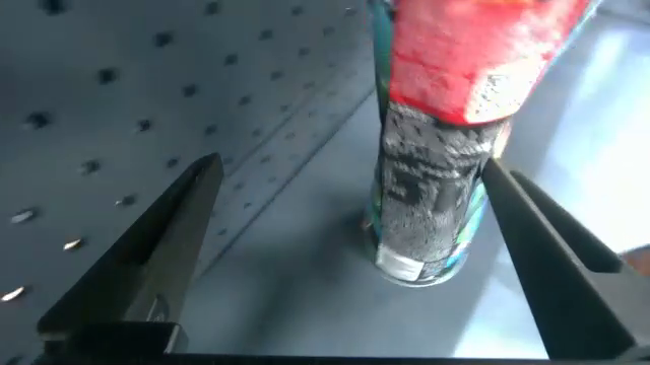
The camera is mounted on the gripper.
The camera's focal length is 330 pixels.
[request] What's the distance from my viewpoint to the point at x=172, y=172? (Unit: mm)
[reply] Somewhere near 156 mm.
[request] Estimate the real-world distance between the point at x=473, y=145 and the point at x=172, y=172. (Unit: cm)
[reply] My estimate is 13.0 cm.
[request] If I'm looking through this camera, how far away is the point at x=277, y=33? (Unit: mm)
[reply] The depth is 170 mm.
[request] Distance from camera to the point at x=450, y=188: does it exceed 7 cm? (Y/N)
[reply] Y
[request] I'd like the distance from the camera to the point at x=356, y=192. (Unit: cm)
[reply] The point at x=356, y=192 sits about 24.9 cm away.
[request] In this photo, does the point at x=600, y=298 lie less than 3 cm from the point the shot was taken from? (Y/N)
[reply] N
